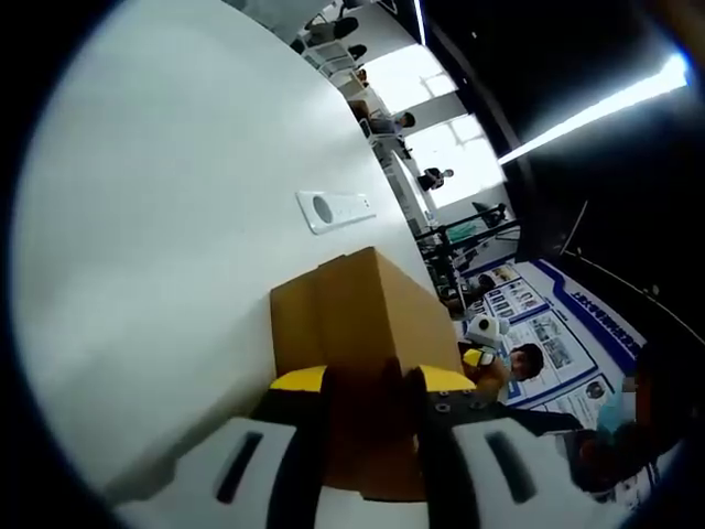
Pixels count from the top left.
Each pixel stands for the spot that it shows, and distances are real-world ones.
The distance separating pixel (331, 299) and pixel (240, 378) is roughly 3 in.
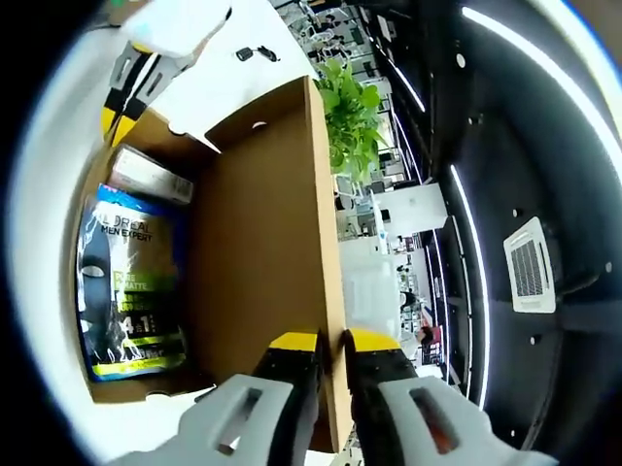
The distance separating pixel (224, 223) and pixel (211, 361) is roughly 6 in.
